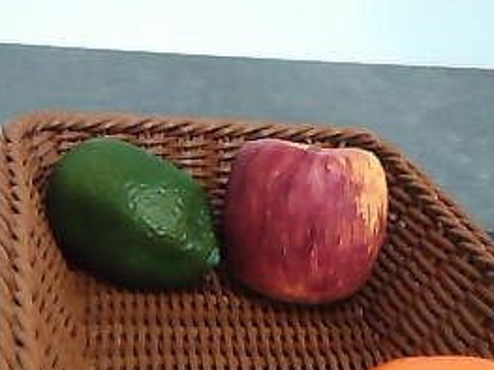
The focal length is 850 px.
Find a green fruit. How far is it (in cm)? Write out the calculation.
Pixel: (130, 216)
Edge pixels: (51, 176), (219, 260)
Span in pixels = √((219 − 51)² + (260 − 176)²) = 188 px
True span ≈ 8.1 cm
Distance = focal length × true span ÷ span in pixels = 850 × 8.1 ÷ 188 = 36.6 cm
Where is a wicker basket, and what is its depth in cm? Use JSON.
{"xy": [89, 350], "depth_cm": 33.6}
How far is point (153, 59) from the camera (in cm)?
71.1
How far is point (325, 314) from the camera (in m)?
0.379
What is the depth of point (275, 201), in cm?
34.4
